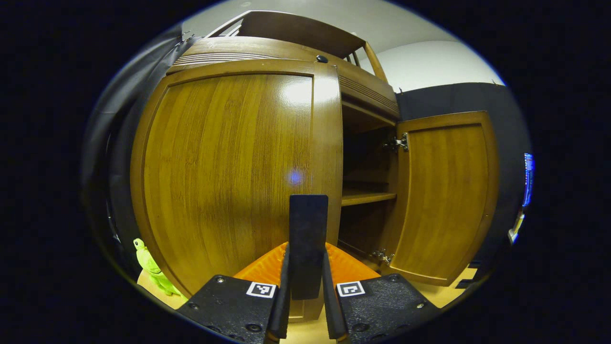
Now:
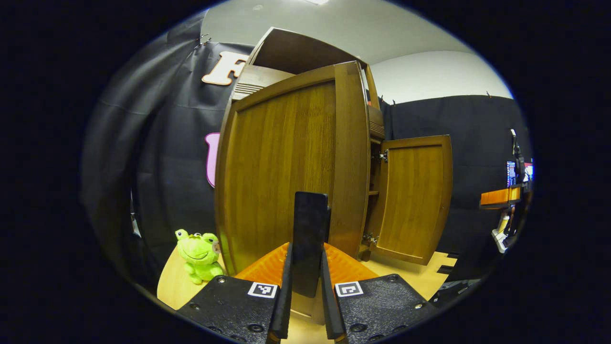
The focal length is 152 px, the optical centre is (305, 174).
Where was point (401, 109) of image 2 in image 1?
[409, 97]
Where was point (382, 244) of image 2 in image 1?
[398, 265]
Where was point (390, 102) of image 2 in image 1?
[397, 90]
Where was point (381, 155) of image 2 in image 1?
[397, 141]
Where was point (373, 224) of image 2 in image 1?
[385, 239]
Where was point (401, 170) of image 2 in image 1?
[429, 161]
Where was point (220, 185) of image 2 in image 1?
[136, 188]
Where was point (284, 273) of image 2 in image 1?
on the gripper
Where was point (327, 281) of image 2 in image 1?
on the gripper
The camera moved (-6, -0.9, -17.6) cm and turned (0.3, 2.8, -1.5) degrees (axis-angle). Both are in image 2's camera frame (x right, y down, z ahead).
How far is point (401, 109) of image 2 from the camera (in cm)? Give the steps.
In image 1: (409, 97)
Lens distortion: too large to triangulate
Estimated depth ~ 125.4 cm
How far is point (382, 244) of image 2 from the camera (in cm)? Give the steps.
In image 1: (398, 265)
Lens distortion: too large to triangulate
Estimated depth ~ 50.7 cm
